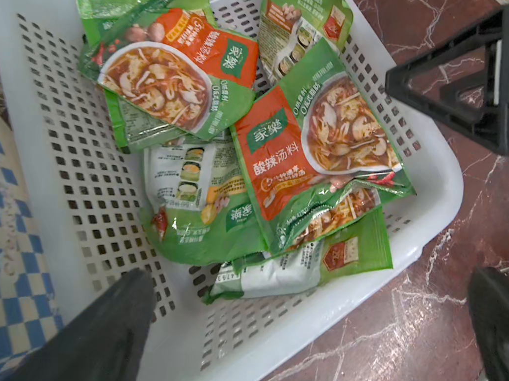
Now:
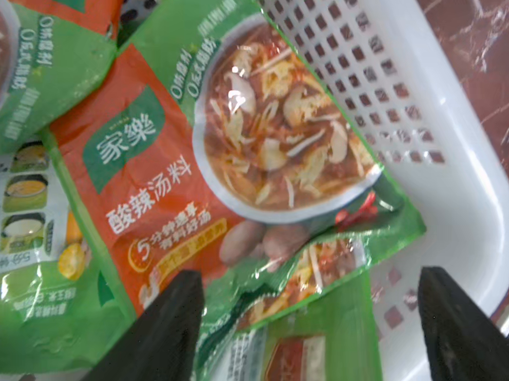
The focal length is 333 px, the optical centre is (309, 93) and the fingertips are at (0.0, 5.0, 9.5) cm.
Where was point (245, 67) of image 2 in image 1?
[333, 100]
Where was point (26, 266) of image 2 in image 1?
[186, 210]
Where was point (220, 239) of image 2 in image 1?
[308, 179]
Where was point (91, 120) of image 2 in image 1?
[251, 122]
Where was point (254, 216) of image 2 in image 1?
[327, 173]
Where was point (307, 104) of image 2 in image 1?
[366, 128]
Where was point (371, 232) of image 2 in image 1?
[387, 189]
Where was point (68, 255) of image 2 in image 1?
[206, 211]
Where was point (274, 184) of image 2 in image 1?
[341, 160]
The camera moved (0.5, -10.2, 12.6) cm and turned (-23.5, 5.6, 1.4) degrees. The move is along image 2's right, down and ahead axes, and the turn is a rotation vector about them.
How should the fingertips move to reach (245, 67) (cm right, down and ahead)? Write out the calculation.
In image 1: (333, 100)
Lens distortion: small
With the camera's turn undone = (333, 100) rotated by (23.5, -5.6, -1.4) degrees = (299, -44)
Parallax in y = -44 - 67 = -111 px
Pixels from centre = -44 - 93 = -137 px
Depth = (focal length * move down - pixels from centre * move ahead) / parallax = (333 * (-10.2) - (-137) * 12.6) / (-111) = (-3396.6 - (-1726.2)) / (-111) = -1670.4 / (-111) = 15.0 cm
Right of the camera = (x - centre x) * depth / focal length = (245 - 309) * 15.0 / 333 = -2.9 cm
Down from the camera = (y - centre y) * depth / focal length = (67 - 93) * 15.0 / 333 = -1.2 cm
From the fingertips = (right, down, depth) - fingertips = (-2.9, -1.2, 15.0) - (0.0, 5.0, 9.5) = (-2.9, -6.2, 5.5) cm
Is that point where the fingertips would close? no
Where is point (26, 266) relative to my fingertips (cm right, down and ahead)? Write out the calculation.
In image 1: (186, 210)
Lens distortion: small
With the camera's turn undone = (186, 210) rotated by (23.5, -5.6, -1.4) degrees = (157, 74)
Parallax in y = 74 - 266 = -192 px
Pixels from centre = 74 - 93 = -19 px
Depth = (focal length * move down - pixels from centre * move ahead) / parallax = (333 * (-10.2) - (-19) * 12.6) / (-192) = (-3396.6 - (-239.4)) / (-192) = -3157.2 / (-192) = 16.4 cm
Right of the camera ~ -14.0 cm
Down from the camera ~ 8.1 cm
From the fingertips = (right, down, depth) - fingertips = (-14.0, 8.1, 16.4) - (0.0, 5.0, 9.5) = (-14.0, 3.1, 6.9) cm
Is that point where the fingertips would close? no
